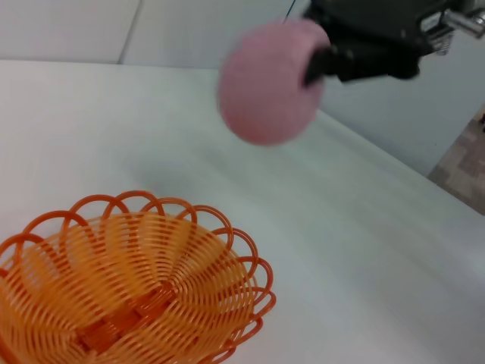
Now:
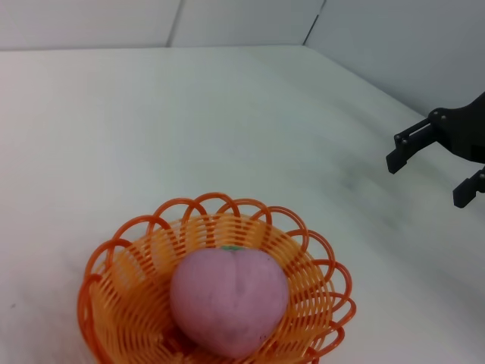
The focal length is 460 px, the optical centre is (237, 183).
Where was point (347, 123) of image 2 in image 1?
[296, 144]
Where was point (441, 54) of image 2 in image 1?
[386, 82]
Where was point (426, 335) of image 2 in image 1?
[363, 346]
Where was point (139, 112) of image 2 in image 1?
[82, 125]
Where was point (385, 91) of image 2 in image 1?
[335, 117]
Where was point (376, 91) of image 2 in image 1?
[326, 117]
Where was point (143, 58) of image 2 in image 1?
[91, 74]
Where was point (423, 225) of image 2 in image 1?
[365, 241]
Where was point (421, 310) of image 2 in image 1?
[359, 322]
